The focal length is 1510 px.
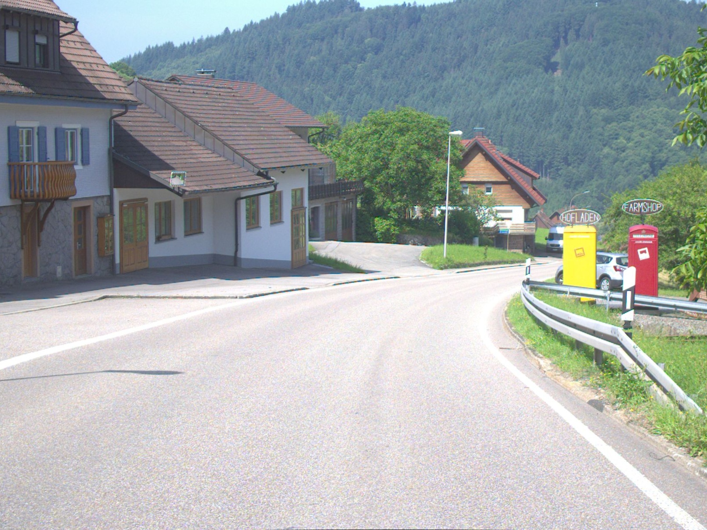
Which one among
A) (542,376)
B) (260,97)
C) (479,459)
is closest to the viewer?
(479,459)

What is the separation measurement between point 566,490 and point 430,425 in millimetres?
3242

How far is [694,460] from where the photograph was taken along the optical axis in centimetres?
1063

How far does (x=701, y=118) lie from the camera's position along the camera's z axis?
13.6 m

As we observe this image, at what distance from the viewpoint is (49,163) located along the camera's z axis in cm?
4495

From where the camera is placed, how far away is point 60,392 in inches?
583

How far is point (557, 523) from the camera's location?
8.40 m

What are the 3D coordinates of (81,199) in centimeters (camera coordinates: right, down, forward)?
(-885, -212, 4931)

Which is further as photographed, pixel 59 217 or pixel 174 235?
pixel 174 235

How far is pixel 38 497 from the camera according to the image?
8.74m

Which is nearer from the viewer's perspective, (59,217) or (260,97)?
(59,217)

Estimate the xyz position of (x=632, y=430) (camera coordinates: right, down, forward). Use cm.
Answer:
(235, 138, 1269)

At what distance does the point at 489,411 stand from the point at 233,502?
549 cm

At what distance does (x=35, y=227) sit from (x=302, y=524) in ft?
128

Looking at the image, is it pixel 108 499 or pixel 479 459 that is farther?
pixel 479 459

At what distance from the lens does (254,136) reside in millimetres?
66115

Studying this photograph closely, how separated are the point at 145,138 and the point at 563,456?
1829 inches

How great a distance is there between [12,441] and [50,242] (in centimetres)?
3667

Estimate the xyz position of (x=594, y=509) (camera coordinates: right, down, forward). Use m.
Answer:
(1.39, 1.40, 8.72)

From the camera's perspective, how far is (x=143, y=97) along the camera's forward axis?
5287 cm

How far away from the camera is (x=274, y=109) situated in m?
76.7

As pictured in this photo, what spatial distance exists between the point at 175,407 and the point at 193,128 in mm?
50164

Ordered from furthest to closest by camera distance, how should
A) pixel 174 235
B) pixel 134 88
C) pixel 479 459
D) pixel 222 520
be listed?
pixel 174 235 > pixel 134 88 > pixel 479 459 > pixel 222 520
